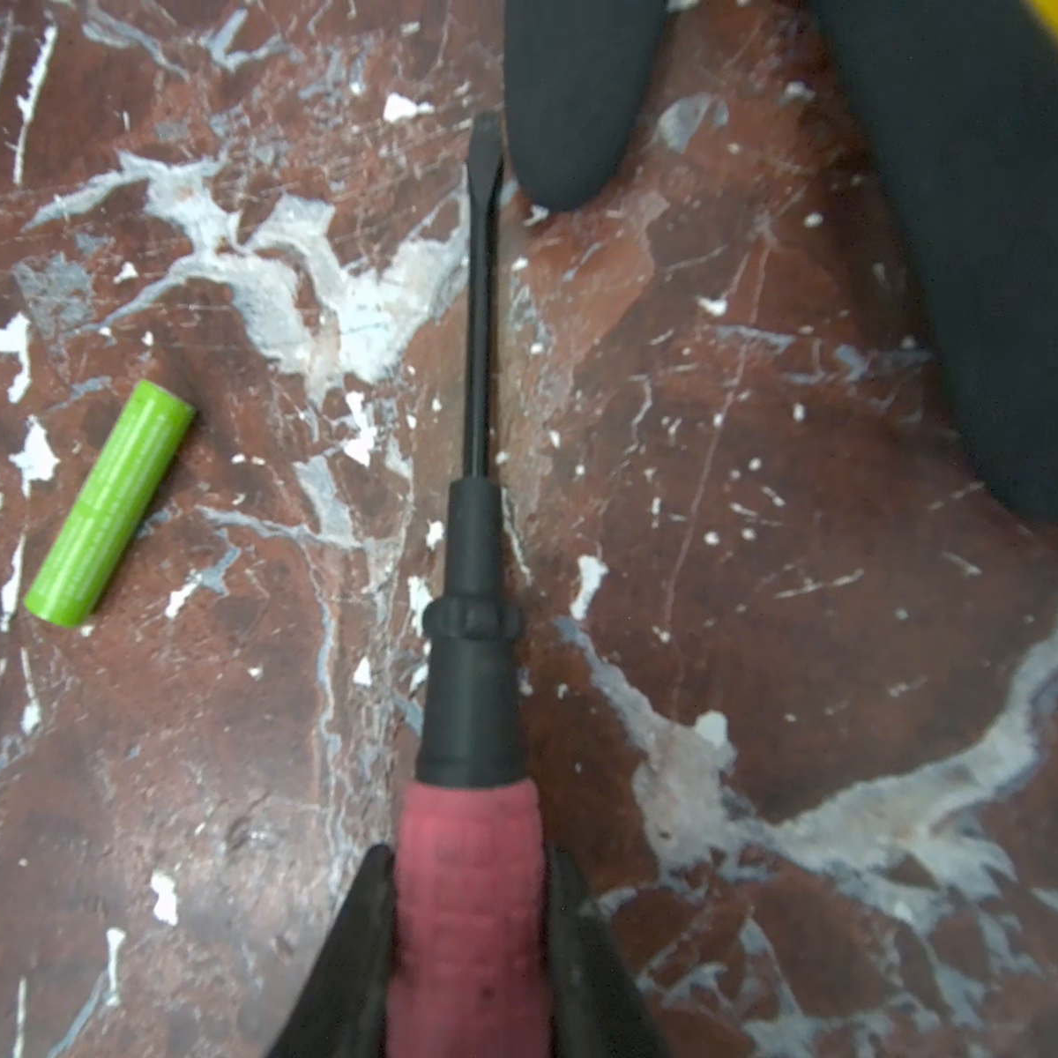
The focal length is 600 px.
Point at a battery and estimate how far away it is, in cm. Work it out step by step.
Pixel: (80, 563)
Opposite edges: (49, 621), (169, 393)
Apparent span = √((169 − 49)² + (621 − 393)²) = 258 px
Physical span ≈ 4.3 cm
Depth = focal length × physical span / apparent span = 600 × 4.3 / 258 = 10.0 cm
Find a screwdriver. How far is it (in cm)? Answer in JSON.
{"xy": [468, 986], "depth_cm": 7.3}
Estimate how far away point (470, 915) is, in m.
0.08
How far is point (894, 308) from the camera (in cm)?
9.8
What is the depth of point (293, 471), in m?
0.11
